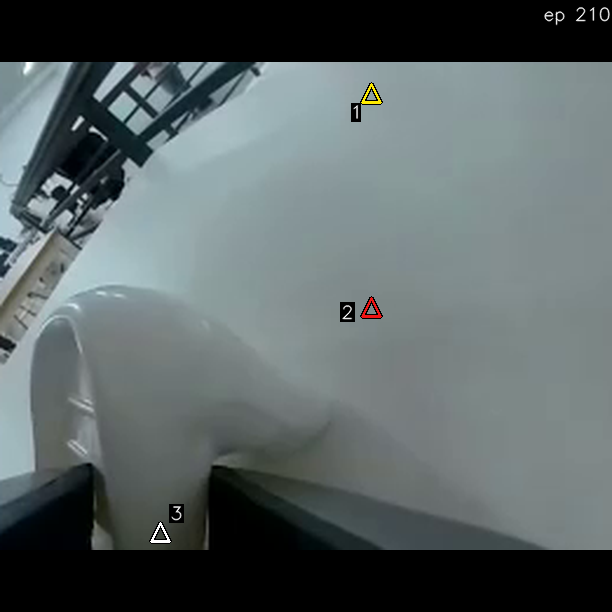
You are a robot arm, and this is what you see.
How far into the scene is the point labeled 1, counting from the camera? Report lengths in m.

0.256 m

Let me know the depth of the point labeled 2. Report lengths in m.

0.151 m

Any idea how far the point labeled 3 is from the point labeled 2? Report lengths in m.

0.111 m

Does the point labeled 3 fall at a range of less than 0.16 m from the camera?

Yep

